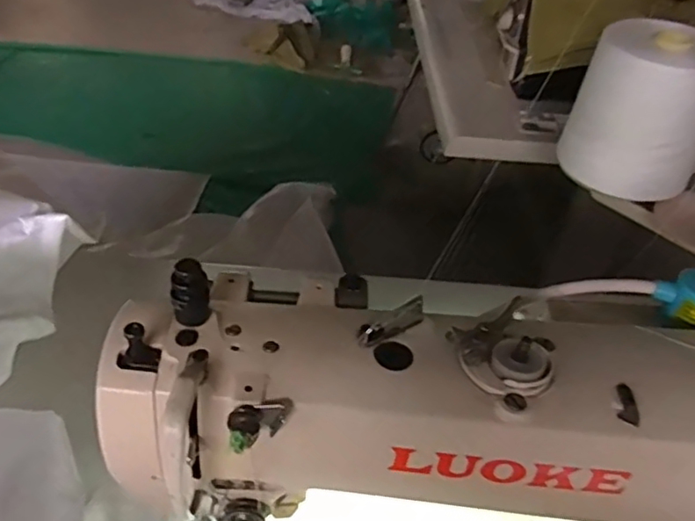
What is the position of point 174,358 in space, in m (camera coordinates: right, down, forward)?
(-0.087, 0.050, 0.313)

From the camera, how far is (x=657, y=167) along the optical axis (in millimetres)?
700

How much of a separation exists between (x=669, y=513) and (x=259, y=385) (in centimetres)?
24.2

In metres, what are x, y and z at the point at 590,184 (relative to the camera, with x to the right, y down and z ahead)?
(0.300, -0.093, 0.779)

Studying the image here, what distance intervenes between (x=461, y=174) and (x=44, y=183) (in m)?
1.379

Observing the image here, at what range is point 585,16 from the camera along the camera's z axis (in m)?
0.976

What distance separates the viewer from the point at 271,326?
339mm

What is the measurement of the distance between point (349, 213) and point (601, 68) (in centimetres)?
168.9

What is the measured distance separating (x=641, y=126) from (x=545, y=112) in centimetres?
46.2

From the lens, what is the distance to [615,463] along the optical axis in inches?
12.39

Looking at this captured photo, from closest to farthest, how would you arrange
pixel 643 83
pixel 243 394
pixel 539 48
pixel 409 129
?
pixel 243 394, pixel 643 83, pixel 539 48, pixel 409 129

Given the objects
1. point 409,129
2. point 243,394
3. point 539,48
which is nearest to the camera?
point 243,394

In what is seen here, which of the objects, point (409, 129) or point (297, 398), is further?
point (409, 129)

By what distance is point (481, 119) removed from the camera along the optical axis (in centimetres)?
112.7

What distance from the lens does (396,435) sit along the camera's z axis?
0.312 metres

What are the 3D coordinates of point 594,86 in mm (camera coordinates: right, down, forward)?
(284, -199, 734)

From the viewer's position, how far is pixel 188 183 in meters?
2.193

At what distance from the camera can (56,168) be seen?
2.090m

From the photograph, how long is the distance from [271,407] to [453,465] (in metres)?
0.101

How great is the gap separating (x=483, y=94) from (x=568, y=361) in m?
0.943

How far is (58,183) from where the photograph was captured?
6.823 feet

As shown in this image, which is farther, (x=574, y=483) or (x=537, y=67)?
(x=537, y=67)

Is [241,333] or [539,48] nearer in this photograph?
[241,333]
